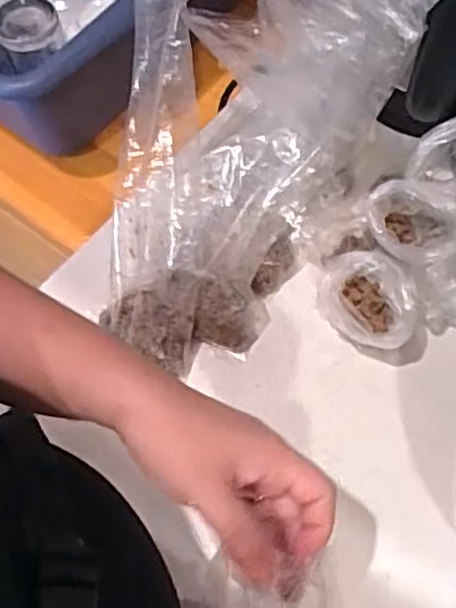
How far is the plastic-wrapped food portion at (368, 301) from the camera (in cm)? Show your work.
Edges: (374, 250), (374, 351)
True span ≈ 7.2 cm
Span in the image = 351 - 250 = 101 px
Focal length ≈ 670 px
Depth = focal length × true span / span in the image = 670 × 7.2 / 101 = 47.8 cm
